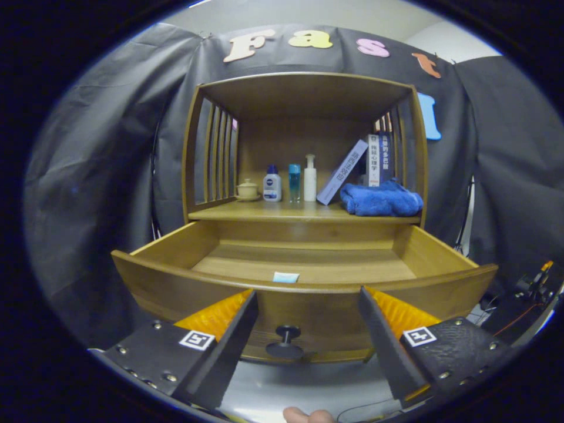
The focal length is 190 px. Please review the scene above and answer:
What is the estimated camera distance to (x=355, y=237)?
1.538ft

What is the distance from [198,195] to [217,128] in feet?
1.091

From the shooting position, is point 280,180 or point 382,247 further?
point 280,180

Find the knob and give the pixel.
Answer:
(285,340)

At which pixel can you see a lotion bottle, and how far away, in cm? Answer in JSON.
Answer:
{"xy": [272, 185], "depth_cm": 64.5}

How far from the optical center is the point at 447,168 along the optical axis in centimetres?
64.9

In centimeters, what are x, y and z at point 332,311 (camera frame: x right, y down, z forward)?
(4.2, 10.2, 14.4)

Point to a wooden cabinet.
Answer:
(305, 211)

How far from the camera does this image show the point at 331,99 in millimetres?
483

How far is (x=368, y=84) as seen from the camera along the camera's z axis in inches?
13.80

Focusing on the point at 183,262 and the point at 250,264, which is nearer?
the point at 183,262

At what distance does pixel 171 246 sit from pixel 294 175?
1.499 feet

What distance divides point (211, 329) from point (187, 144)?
445 mm

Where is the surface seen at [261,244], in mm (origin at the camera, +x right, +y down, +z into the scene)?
(-57, 101, 519)

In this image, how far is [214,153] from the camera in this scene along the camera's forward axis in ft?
1.779

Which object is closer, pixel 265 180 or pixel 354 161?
pixel 354 161

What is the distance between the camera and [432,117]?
2.041ft

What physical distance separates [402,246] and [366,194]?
0.588 ft

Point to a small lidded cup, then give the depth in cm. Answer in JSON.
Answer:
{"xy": [247, 188], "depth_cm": 64.9}

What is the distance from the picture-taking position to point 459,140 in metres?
0.597

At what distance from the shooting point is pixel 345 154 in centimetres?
68.3

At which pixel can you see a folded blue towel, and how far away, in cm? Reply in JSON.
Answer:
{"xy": [380, 199], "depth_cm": 35.7}
